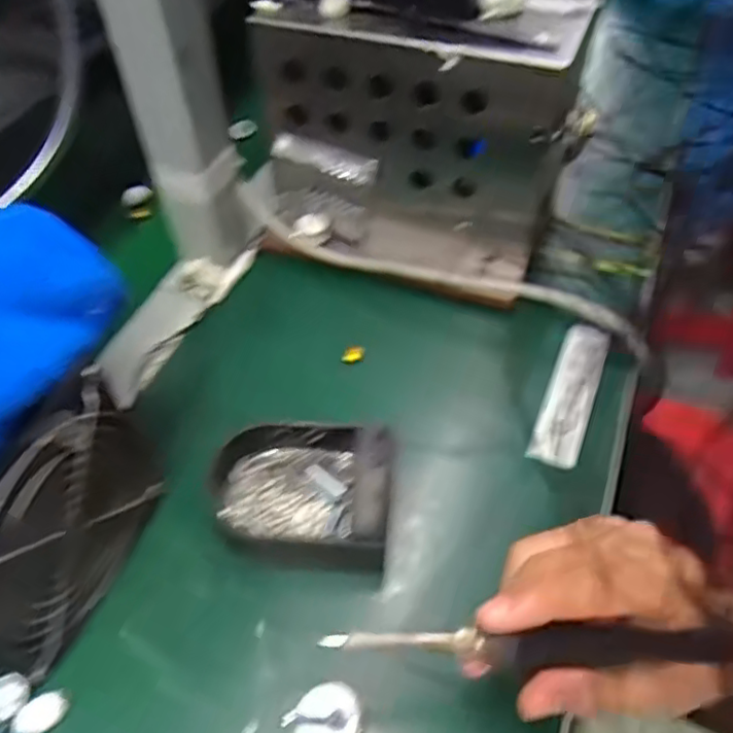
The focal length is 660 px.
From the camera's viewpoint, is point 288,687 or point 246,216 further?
point 246,216

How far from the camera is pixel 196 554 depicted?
346mm

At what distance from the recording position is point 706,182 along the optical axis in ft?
1.870

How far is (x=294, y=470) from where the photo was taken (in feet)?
1.242

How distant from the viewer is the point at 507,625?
0.816ft

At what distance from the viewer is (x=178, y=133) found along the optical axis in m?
0.415

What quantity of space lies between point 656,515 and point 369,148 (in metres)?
0.414

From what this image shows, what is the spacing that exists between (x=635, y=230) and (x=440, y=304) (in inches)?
10.50

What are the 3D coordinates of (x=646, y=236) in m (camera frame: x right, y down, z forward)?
(0.265, -0.124, 0.629)

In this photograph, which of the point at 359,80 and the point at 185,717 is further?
the point at 359,80

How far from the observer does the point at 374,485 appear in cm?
34.0

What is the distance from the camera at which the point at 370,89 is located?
1.360 ft

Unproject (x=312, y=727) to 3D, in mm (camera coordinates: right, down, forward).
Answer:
(-23, 153, 279)

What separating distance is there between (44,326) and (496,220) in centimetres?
32.4

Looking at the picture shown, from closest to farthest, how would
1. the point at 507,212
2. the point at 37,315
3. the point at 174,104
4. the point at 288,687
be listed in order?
the point at 37,315
the point at 288,687
the point at 174,104
the point at 507,212

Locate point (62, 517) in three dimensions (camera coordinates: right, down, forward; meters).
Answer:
(-0.136, 0.068, 0.293)

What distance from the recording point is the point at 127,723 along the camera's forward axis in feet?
0.985

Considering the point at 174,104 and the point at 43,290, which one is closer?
the point at 43,290

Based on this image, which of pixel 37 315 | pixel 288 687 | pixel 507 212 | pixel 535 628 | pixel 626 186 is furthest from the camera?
pixel 626 186

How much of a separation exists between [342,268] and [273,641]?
0.260m

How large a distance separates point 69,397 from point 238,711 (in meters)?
0.165

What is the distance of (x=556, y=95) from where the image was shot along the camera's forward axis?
448 mm

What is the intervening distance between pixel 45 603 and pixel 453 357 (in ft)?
0.931
